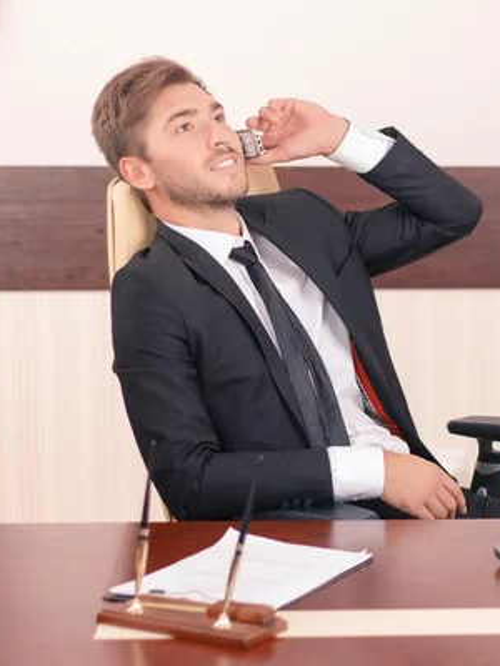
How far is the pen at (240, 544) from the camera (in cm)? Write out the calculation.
Opposite edges: (263, 458), (219, 629)
Physical span across the view ~ 25.4 cm
Span in pixels = sqrt((263 - 219)**2 + (629 - 458)**2) = 177 px
Focal length ~ 2400 px
Depth = focal length * physical span / span in pixels = 2400 * 25.4 / 177 = 344.4 cm
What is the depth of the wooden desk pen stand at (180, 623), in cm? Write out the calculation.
Opposite edges: (98, 613), (285, 628)
Physical span across the view ~ 27.2 cm
Span in pixels = sqrt((285 - 98)**2 + (628 - 613)**2) = 188 px
Depth = focal length * physical span / span in pixels = 2400 * 27.2 / 188 = 347.2 cm
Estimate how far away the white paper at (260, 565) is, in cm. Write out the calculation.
Opposite edges: (105, 596), (372, 554)
Physical span across the view ~ 41.3 cm
Span in pixels = sqrt((372 - 105)**2 + (596 - 554)**2) = 270 px
Depth = focal length * physical span / span in pixels = 2400 * 41.3 / 270 = 367.1 cm
